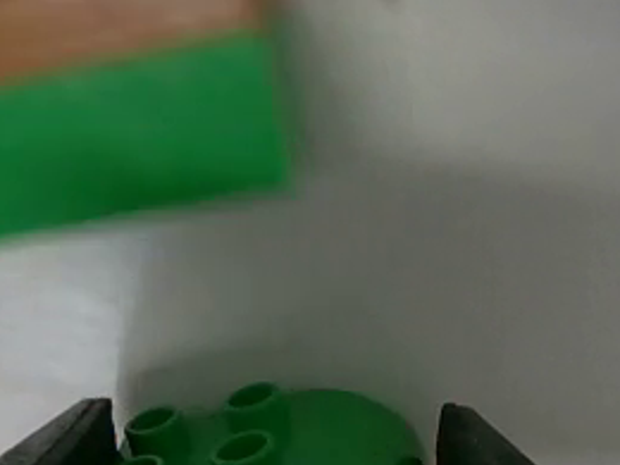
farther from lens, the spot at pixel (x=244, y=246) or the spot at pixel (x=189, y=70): the spot at pixel (x=244, y=246)
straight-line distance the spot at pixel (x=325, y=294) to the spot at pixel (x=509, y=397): 3.4 cm
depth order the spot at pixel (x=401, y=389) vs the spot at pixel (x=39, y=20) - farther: the spot at pixel (x=401, y=389)
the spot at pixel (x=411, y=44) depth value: 13.5 cm
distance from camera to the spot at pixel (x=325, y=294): 14.7 cm
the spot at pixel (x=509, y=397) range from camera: 15.0 cm
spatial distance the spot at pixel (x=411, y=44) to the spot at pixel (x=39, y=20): 5.3 cm
